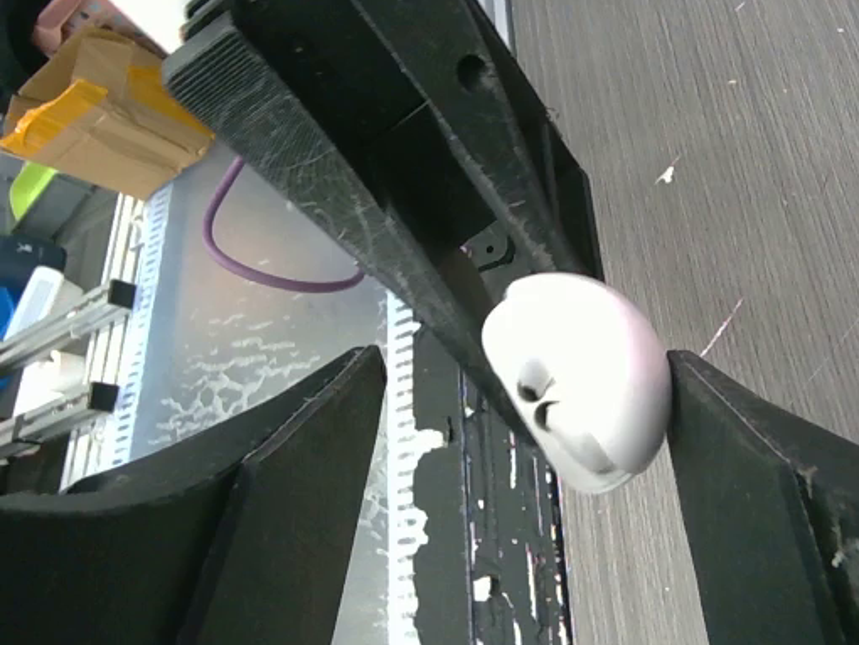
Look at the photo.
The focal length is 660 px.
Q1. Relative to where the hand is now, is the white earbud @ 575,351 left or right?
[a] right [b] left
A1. [a]

